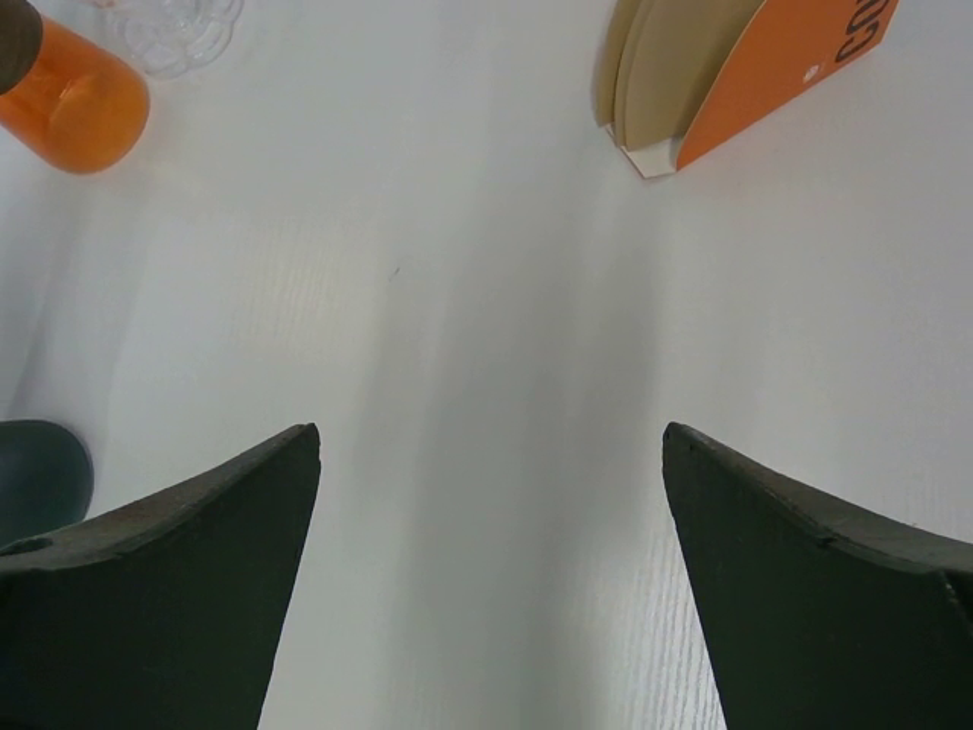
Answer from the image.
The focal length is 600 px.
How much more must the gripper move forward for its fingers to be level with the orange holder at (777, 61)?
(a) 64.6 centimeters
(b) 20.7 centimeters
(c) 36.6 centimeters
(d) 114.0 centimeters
(b) 20.7 centimeters

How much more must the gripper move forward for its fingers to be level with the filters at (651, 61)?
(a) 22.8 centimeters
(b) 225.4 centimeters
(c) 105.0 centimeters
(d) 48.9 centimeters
(a) 22.8 centimeters

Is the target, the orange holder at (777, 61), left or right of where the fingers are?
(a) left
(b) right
(b) right

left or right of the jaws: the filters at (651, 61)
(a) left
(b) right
(b) right

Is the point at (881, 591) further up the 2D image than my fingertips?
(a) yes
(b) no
(b) no

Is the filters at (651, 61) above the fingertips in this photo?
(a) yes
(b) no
(a) yes

